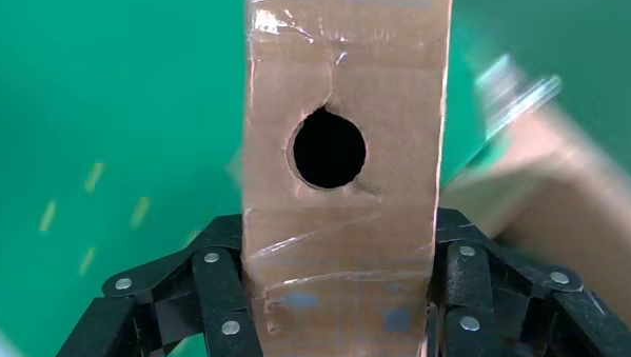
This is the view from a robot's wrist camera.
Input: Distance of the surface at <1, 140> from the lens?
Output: 47.6 cm.
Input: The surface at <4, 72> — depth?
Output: 48.1 cm.
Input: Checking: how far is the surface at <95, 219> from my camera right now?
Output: 47.1 cm.
